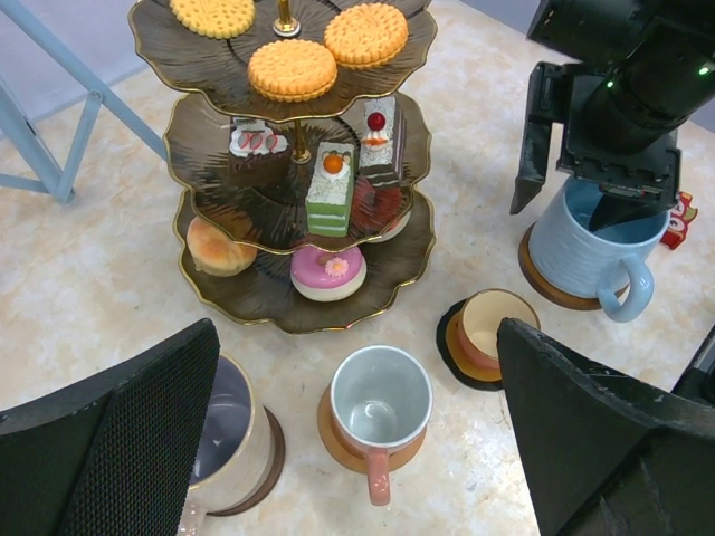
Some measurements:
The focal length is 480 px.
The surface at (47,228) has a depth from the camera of 0.50 m.
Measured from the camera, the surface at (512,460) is 0.39 m away.
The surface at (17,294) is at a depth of 0.45 m.
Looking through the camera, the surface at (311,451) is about 0.39 m away.
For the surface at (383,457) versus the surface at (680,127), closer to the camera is the surface at (383,457).
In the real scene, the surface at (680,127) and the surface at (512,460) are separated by 0.49 m, point to point.
